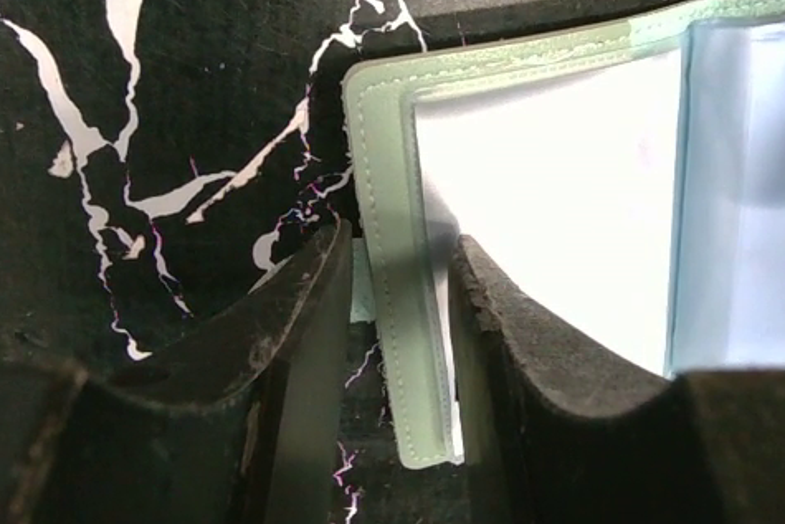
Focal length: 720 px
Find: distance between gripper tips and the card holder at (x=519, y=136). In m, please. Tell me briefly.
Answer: About 0.034 m straight-line.
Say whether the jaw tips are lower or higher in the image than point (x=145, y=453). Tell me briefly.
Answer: The jaw tips are higher in the image.
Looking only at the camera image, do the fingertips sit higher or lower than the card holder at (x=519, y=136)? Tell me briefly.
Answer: The fingertips are lower in the camera image.
